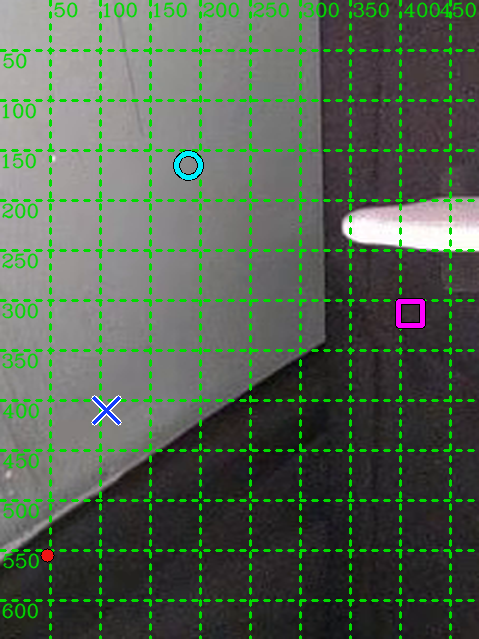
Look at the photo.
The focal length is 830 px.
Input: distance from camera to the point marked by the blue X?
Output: The point marked by the blue X sits about 36.5 in away.
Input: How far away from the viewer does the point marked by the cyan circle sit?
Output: The depth is 32.6 in.
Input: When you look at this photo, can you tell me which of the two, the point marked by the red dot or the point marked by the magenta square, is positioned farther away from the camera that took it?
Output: That's the point marked by the red dot.
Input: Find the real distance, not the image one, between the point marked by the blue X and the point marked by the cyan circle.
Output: Around 11.5 in, point to point.
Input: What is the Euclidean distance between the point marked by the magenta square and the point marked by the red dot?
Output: That's roughly 23.1 in.
